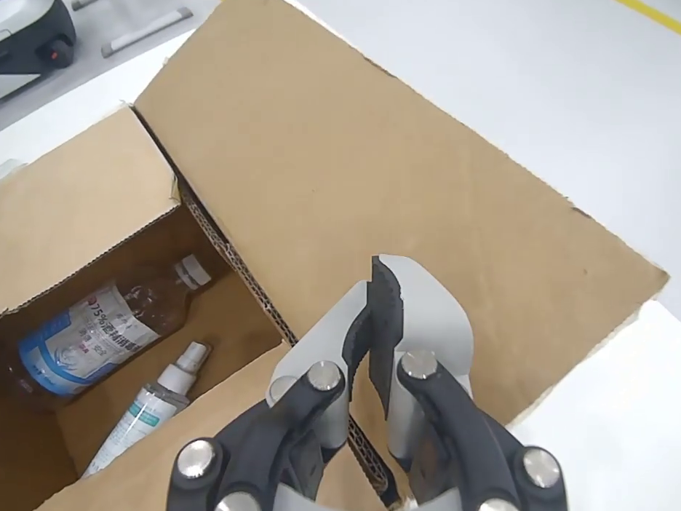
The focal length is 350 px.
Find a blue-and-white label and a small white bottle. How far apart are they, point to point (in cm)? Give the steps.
Blue-and-white label: pixel (96, 335), depth ≈ 28.0 cm
Small white bottle: pixel (158, 399), depth ≈ 27.6 cm
Gap across the image ≈ 7.5 cm
Depth gap = 28.0 - 27.6 = 0.4 cm
Distance = √(gap across the image² + depth gap²) = √(7.5² + 0.4²) = 7.5 cm
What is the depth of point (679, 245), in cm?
100.7
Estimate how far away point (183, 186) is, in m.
0.208
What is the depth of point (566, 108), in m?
1.253
